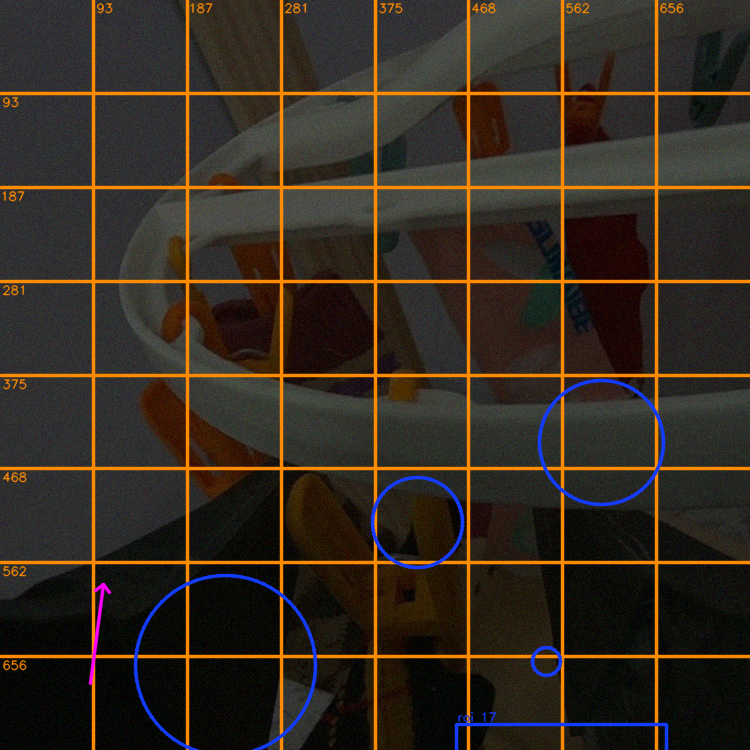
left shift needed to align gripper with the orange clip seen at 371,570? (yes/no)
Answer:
yes
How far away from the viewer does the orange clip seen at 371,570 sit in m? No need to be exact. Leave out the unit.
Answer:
0.15
